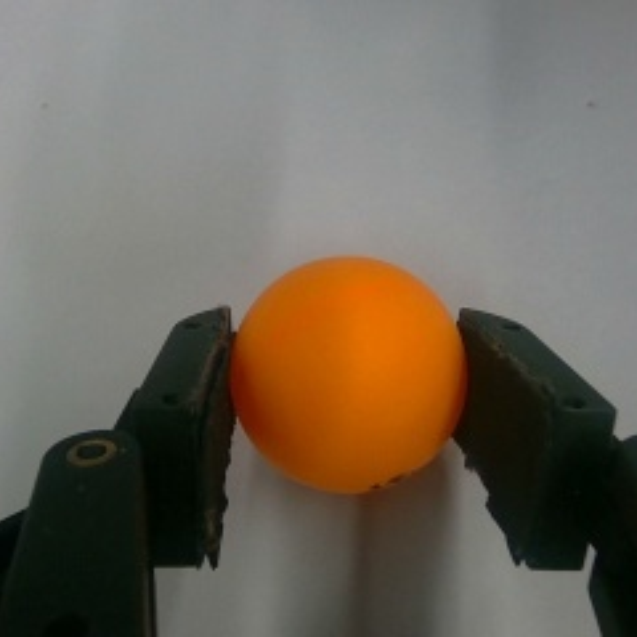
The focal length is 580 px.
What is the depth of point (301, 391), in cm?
7.4
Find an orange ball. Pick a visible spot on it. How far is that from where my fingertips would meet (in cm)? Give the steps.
Where the fingertips would meet: pixel (343, 356), depth ≈ 11.4 cm
Orange ball: pixel (346, 380), depth ≈ 7.3 cm
Ahead = object depth - fingertip depth = 7.3 - 11.4 = -4.1 cm
Right of the fingertips ≈ -0.3 cm
Down from the fingertips ≈ 0.0 cm
Total distance = √(ahead² + right² + down²) = √((-4.1)² + (-0.3)² + 0.0²) = 4.1 cm
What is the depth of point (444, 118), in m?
0.139
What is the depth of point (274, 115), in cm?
14.4
